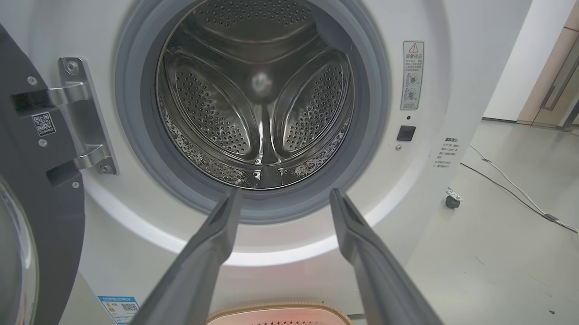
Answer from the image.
Which is further off, point (513, 33) or point (250, 273)?
Answer: point (250, 273)
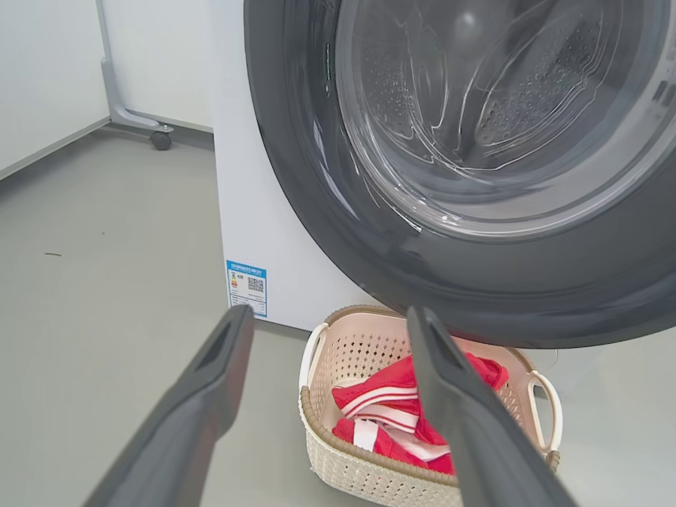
Which is further off, point (585, 385) or point (482, 33)?
Answer: point (585, 385)
